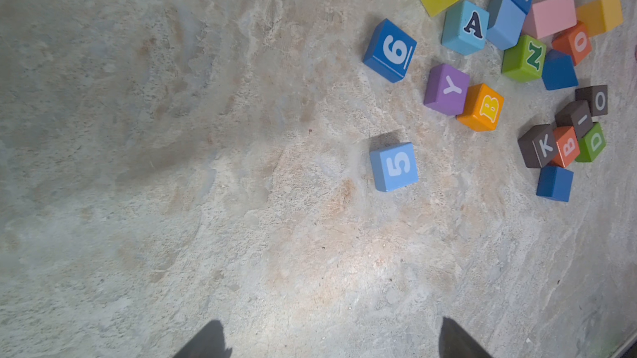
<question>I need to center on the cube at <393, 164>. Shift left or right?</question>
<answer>right</answer>
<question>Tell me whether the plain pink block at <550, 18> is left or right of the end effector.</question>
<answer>right</answer>
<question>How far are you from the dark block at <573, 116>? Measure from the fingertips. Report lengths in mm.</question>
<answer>about 320 mm</answer>
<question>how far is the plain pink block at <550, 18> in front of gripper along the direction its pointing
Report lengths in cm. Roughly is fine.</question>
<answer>about 22 cm</answer>
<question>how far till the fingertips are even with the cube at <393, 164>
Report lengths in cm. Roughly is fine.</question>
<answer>about 12 cm</answer>
